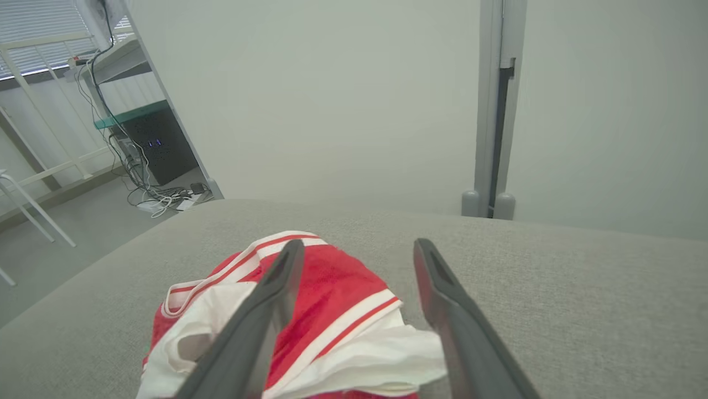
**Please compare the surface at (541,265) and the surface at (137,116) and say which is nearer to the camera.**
The surface at (541,265)

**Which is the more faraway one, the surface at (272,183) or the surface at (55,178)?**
The surface at (55,178)

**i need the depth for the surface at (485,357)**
6.2 centimeters

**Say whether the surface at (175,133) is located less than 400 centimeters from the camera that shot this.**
Yes

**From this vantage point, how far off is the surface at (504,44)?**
45.4 centimeters

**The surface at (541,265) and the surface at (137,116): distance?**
241.0 centimeters

